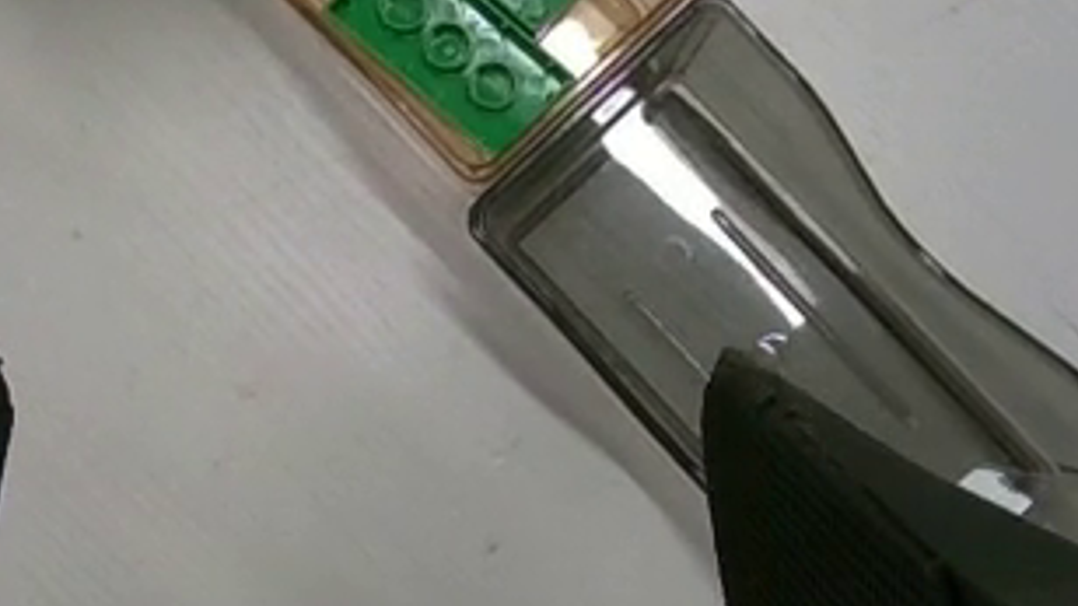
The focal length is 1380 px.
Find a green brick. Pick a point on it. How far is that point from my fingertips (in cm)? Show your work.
Where the fingertips would meet: pixel (348, 380), depth ≈ 14.9 cm
Green brick: pixel (418, 15), depth ≈ 37.5 cm
Ahead = object depth − fingertip depth = 37.5 − 14.9 = 22.6 cm
Right of the fingertips ≈ 0.9 cm
Down from the fingertips ≈ -7.4 cm
Total distance = √(ahead² + right² + down²) = √(22.6² + 0.9² + (-7.4)²) = 23.8 cm
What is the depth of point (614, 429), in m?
0.37
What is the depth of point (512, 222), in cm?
37.6
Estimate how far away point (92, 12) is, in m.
0.39
